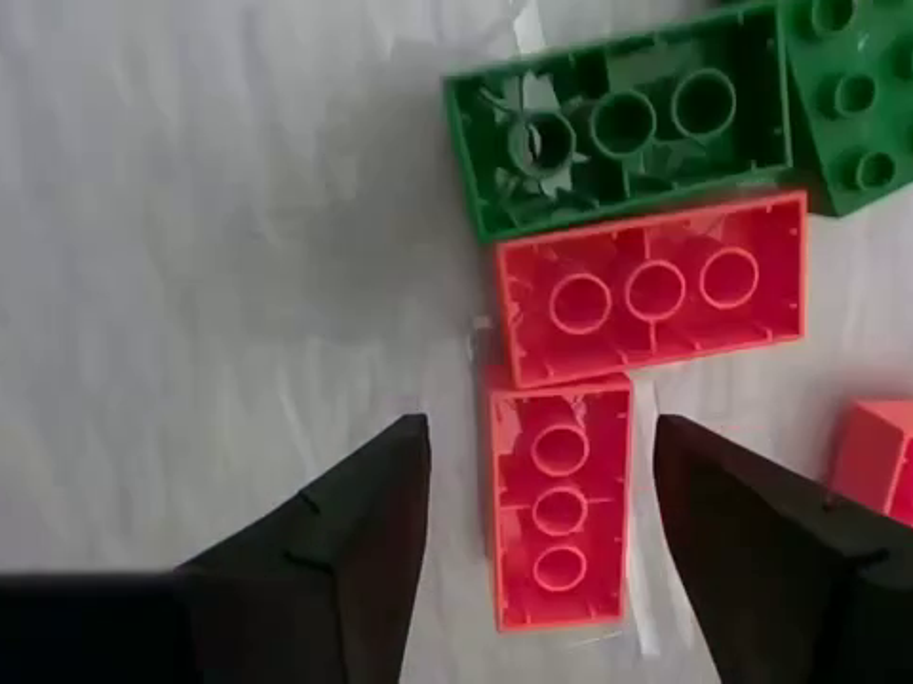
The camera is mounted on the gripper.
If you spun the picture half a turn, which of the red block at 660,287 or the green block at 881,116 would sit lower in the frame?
The green block.
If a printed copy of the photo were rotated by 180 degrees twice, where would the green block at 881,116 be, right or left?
Right.
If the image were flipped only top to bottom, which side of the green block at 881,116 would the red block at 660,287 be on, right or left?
Left.
